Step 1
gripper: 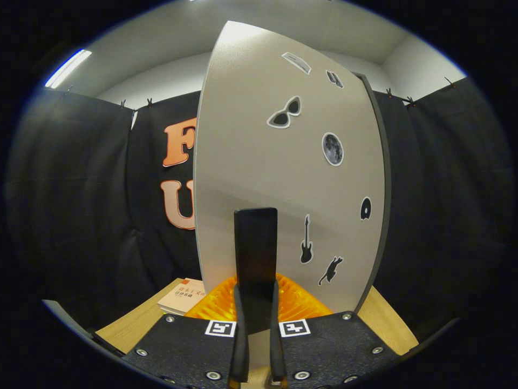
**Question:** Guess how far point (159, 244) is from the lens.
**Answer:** ~0.84 m

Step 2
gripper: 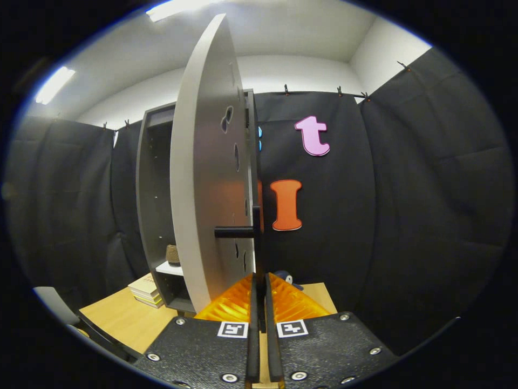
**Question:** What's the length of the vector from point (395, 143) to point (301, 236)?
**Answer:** ~0.76 m

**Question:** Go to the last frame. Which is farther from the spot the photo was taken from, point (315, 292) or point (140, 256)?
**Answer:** point (140, 256)

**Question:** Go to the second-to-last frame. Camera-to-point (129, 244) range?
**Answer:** ~0.79 m

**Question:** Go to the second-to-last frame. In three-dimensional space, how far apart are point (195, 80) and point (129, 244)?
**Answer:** ~1.29 m

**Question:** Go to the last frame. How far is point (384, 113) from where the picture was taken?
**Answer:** ~0.69 m

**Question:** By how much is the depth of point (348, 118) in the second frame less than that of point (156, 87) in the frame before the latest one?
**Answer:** 0.14 m

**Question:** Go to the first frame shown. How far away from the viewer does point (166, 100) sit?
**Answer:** ~0.86 m

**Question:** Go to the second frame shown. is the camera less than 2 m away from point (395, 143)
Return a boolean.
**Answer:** true

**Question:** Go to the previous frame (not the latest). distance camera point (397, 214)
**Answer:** ~0.72 m

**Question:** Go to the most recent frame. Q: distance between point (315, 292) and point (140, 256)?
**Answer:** ~1.01 m

